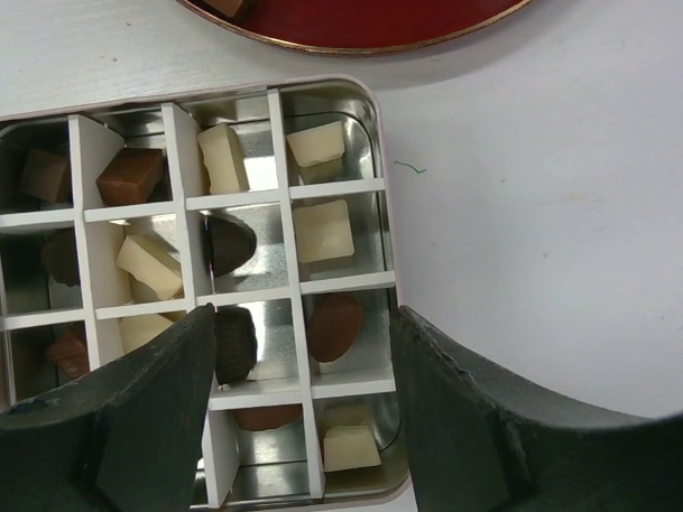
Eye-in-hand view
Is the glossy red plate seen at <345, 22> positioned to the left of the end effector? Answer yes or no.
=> No
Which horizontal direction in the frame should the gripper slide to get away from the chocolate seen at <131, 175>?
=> Right
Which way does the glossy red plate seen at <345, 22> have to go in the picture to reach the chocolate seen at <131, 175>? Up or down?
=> Down
